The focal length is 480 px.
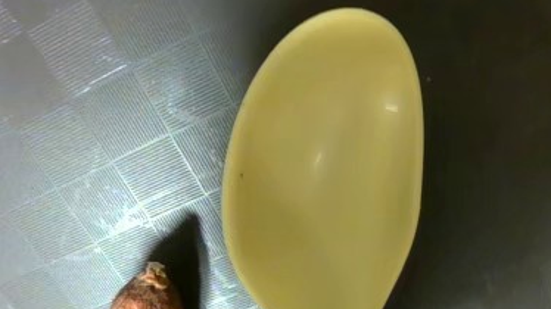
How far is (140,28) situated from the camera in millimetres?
79

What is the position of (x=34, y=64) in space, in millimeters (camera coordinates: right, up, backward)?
(-39, 15, -83)

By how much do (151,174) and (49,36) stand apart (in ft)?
0.089

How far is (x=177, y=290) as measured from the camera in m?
0.094

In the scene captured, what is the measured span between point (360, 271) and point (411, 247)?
0.038ft

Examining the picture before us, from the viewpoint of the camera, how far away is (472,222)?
0.267 ft

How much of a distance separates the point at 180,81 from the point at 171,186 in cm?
1.9

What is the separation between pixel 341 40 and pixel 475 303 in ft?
0.182

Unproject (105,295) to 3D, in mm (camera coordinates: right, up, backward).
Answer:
(-34, -28, -97)

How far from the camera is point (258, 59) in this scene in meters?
0.078

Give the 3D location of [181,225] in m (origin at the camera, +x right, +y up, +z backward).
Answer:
(-0.017, -0.013, -0.089)

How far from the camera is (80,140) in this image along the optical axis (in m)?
0.087

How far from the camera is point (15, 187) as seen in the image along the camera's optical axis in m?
0.091

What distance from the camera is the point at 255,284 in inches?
3.21

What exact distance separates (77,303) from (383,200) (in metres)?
0.065

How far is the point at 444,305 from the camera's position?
8.7cm

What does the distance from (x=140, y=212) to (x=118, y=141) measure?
1.4 centimetres

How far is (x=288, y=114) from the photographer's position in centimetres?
7.6
